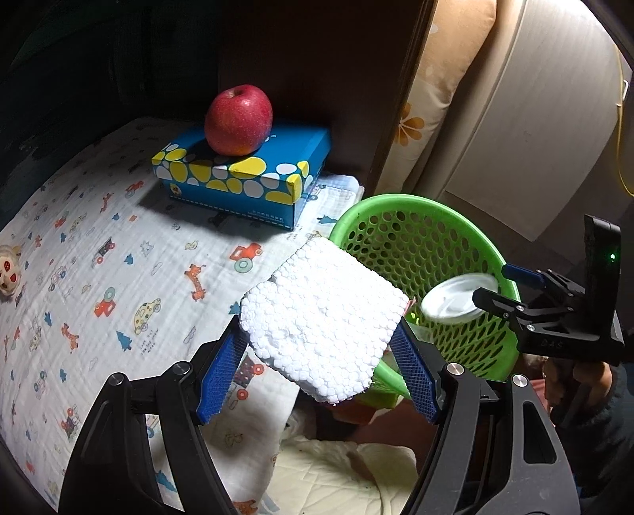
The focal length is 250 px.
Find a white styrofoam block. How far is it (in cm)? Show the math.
Position in the image: (321, 317)
Endpoints: (267, 280), (379, 360)
Size in the image = √((379 - 267)² + (360 - 280)²) = 138 px
Physical size ≈ 5.8 cm
Depth = focal length × physical size / size in the image = 250 × 5.8 / 138 = 10.5 cm
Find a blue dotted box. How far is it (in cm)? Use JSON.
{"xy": [246, 174], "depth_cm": 25.0}
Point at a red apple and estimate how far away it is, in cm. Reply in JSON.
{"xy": [239, 120], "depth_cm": 22.1}
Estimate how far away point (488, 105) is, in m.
0.370
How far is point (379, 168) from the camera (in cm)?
39.5
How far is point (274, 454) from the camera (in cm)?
16.3
